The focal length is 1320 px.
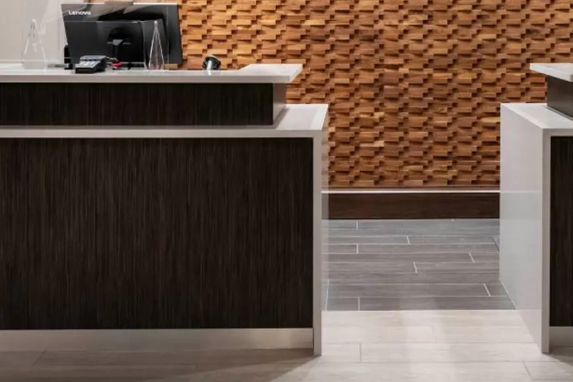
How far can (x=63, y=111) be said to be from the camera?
512 centimetres

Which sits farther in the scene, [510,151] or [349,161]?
[349,161]

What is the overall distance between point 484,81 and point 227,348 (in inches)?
180

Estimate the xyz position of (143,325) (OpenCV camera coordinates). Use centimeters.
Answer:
(-55, 52, 510)

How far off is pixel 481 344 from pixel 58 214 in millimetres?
1732

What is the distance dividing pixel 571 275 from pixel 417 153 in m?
4.28

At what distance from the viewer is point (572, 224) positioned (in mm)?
5006

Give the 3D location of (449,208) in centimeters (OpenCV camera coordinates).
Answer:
(114, 12, 920)

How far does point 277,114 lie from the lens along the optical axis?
17.9 feet

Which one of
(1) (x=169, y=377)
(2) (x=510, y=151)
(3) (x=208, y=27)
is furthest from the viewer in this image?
(3) (x=208, y=27)

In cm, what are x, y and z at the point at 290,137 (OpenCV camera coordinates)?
(2, -20, 498)

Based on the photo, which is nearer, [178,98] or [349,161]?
[178,98]

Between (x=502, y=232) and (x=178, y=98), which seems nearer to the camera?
(x=178, y=98)

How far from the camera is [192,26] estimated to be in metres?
9.17

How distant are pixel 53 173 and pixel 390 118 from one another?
4526 mm

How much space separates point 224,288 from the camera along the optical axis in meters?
5.07

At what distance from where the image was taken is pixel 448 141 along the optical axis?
9237mm

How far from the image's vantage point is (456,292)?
639 centimetres

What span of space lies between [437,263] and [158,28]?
7.34ft

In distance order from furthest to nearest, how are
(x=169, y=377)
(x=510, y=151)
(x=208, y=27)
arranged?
1. (x=208, y=27)
2. (x=510, y=151)
3. (x=169, y=377)

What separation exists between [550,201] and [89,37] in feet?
7.23

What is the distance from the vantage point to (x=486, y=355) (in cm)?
504

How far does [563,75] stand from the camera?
207 inches
